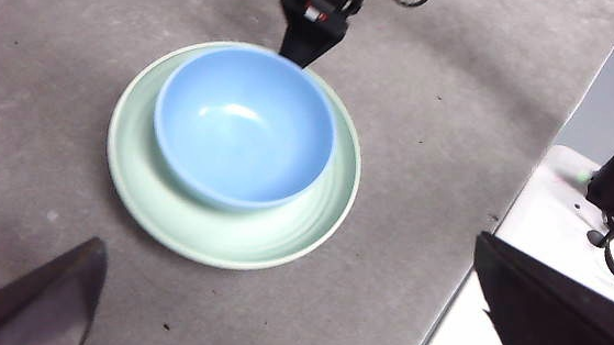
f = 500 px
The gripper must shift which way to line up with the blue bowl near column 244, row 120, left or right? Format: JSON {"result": "left"}
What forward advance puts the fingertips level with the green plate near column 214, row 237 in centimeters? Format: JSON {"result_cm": 23.6}
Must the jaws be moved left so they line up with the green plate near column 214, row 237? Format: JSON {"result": true}
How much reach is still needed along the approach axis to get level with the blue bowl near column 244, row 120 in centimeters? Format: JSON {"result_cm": 33.5}
